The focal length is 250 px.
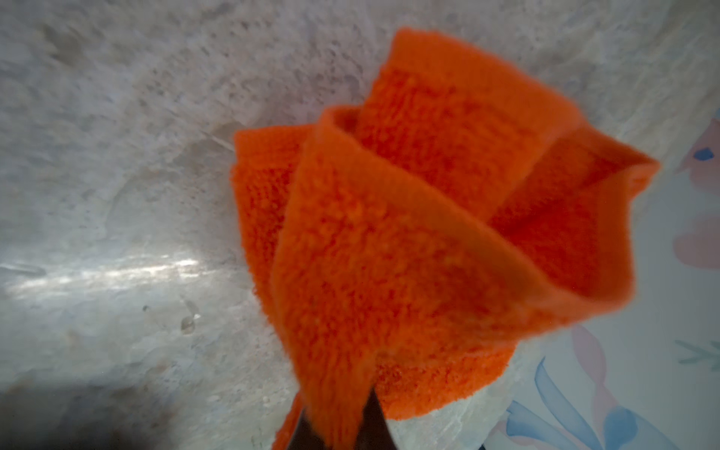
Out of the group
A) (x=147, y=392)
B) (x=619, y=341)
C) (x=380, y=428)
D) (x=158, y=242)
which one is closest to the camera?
(x=380, y=428)

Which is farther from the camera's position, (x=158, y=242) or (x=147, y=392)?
(x=147, y=392)

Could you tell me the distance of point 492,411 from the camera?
0.993ft

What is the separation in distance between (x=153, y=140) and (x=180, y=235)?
2.9 centimetres

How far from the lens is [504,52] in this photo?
9.1cm

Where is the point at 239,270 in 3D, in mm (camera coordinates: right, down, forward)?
(-40, 16, 96)

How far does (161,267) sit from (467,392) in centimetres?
13.2

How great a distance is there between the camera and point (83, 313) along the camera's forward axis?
0.277 feet

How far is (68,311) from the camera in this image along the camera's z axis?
82 mm

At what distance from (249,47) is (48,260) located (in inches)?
3.24

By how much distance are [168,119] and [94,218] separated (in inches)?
1.41

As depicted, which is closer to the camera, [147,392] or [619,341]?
[147,392]

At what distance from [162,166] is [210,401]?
0.363 feet

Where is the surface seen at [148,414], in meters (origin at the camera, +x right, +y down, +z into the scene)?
(-0.089, 0.081, 0.115)

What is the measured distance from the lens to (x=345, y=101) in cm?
8.0

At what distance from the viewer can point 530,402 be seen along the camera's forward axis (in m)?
0.311

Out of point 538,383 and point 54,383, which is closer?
point 54,383

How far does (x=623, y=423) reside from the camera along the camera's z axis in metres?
0.236

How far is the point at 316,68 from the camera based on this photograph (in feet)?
0.242

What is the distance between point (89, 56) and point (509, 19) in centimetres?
12.2

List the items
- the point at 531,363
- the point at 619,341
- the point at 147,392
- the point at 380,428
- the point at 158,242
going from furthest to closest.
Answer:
the point at 531,363 → the point at 619,341 → the point at 147,392 → the point at 158,242 → the point at 380,428

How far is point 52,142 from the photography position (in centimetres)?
6.2

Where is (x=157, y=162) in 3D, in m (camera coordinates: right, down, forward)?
(-0.053, -0.017, 0.072)
